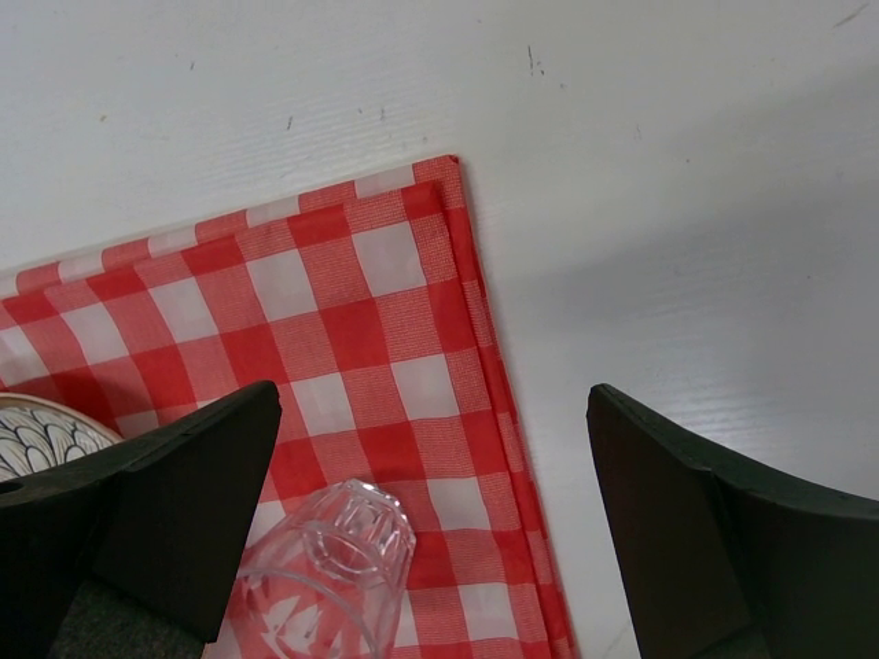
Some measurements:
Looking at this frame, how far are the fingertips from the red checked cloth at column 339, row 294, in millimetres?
approx 124 millimetres
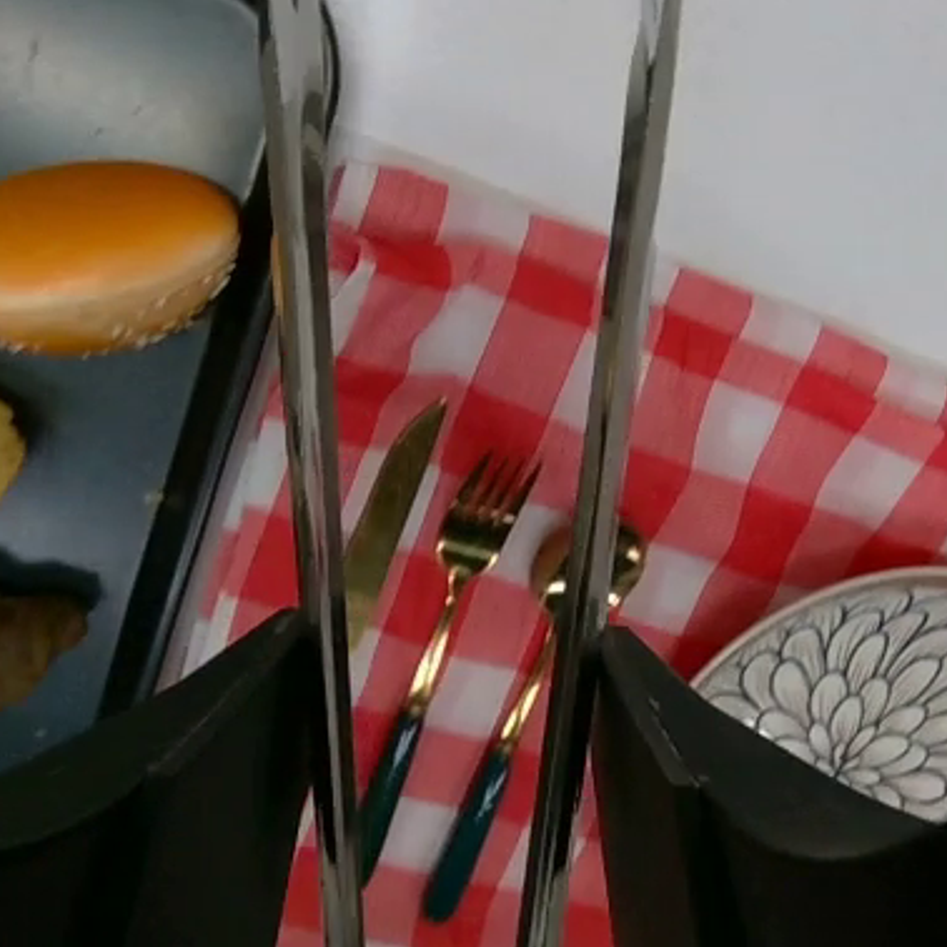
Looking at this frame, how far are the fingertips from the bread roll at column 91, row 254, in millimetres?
approx 166 millimetres
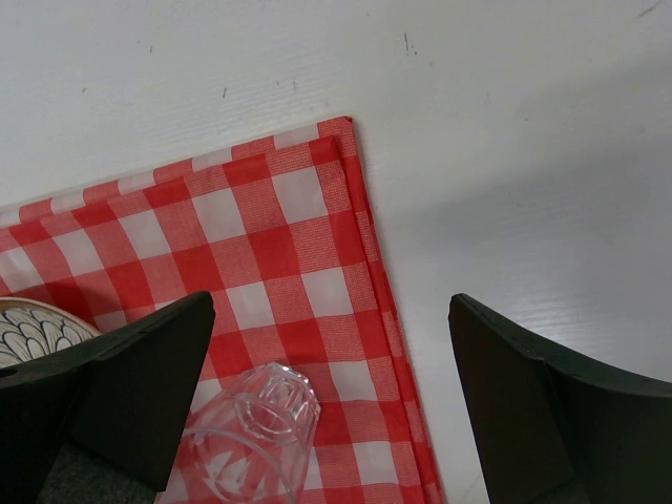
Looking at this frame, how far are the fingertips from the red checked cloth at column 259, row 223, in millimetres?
approx 128 millimetres
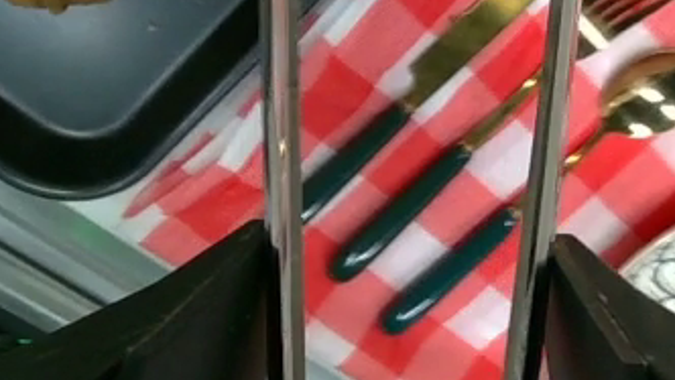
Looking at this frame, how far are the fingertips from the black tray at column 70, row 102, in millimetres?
approx 207 millimetres
